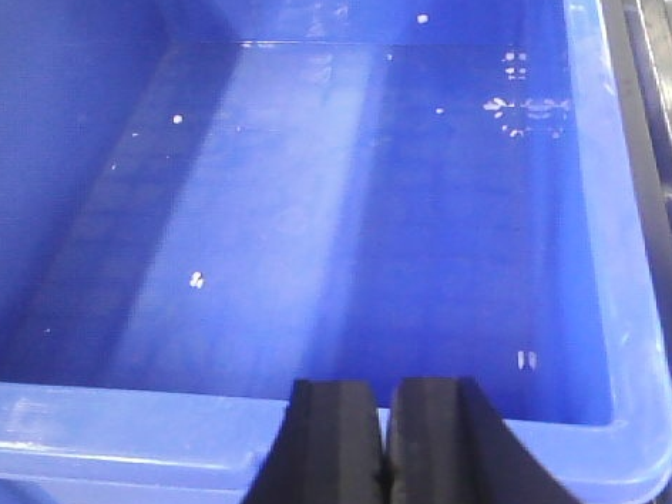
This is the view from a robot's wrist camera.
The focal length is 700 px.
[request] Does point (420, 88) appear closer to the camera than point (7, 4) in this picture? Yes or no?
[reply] No
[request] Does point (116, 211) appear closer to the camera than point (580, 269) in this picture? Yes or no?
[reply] No
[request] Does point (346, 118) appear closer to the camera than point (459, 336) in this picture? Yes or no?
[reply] No
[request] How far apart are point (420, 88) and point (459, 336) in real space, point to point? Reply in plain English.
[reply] ~24.2 centimeters
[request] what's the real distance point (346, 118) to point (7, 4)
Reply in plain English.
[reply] Around 23.9 centimeters, point to point.
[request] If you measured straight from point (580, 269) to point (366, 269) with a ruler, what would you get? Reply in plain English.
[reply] Best guess: 20.4 centimeters.
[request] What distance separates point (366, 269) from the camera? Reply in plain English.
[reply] I'd estimate 45.1 centimeters.
